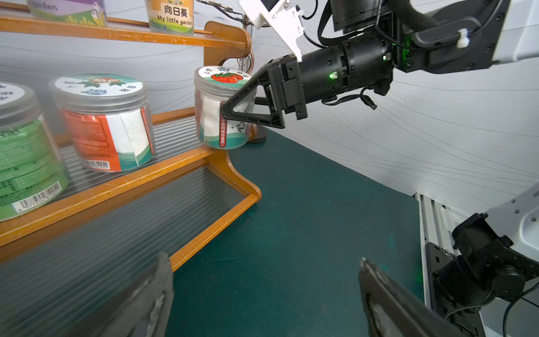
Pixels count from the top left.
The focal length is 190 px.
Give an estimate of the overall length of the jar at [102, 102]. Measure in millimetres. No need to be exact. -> 109 mm.
